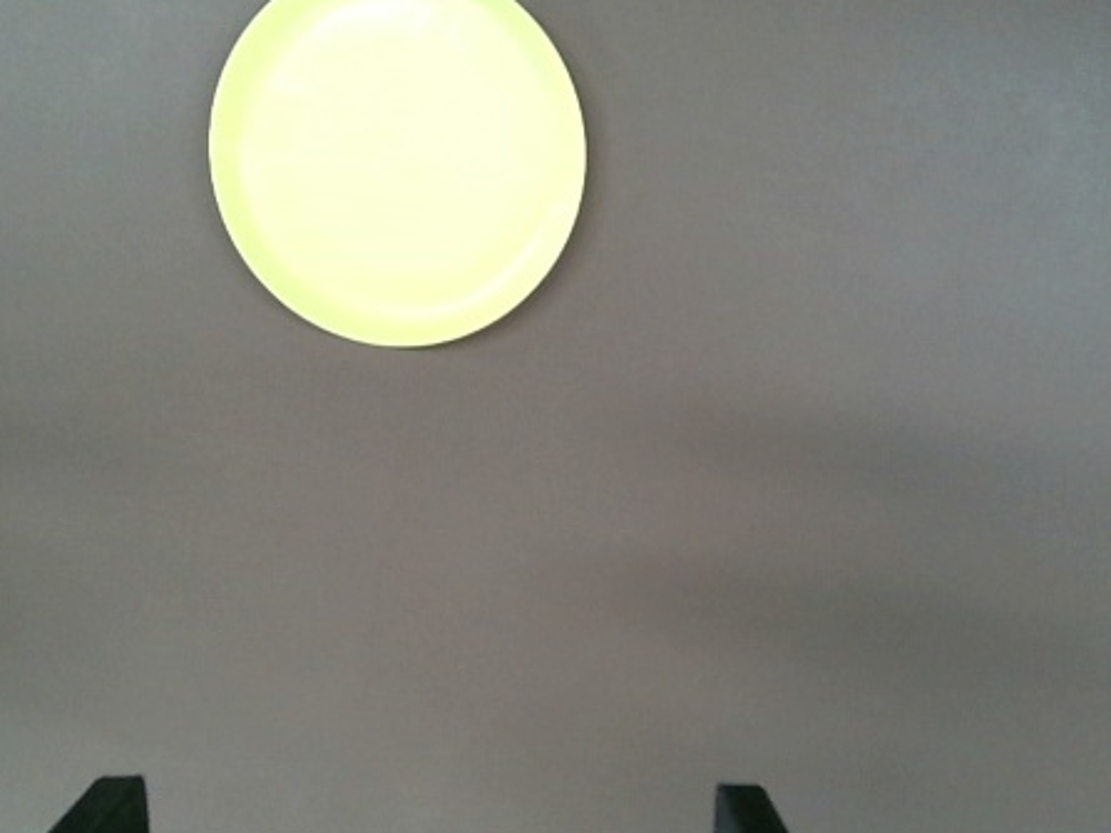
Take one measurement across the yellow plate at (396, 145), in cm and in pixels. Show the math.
True size ≈ 18.5 cm
Edges: (210, 150), (585, 150)
Apparent size = 585 - 210 = 375 px
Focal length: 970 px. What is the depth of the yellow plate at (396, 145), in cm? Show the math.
Depth = focal length · true size / apparent size = 970 · 18.5 / 375 = 47.9 cm
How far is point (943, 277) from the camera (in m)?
0.49
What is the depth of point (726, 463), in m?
0.53
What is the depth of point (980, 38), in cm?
46.3
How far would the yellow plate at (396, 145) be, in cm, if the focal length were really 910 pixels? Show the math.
Depth = focal length · true size / apparent size = 910 · 18.5 / 375 = 44.9 cm
